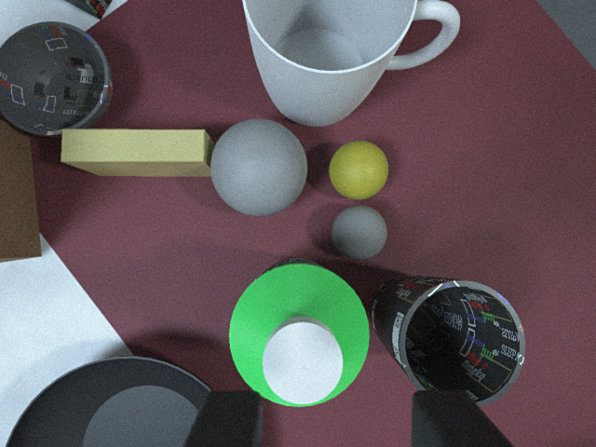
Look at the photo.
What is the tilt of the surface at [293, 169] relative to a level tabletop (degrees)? 48
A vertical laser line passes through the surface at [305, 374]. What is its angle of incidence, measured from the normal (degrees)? 0
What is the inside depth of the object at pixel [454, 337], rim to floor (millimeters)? 91
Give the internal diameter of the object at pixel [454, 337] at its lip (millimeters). 61
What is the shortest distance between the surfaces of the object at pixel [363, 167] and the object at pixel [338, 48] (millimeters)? 20
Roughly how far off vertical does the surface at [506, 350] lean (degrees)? 1
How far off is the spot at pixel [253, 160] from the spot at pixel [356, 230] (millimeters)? 83
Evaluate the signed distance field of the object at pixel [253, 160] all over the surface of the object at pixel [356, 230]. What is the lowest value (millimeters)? 32
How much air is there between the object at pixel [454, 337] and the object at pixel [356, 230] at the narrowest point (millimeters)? 23
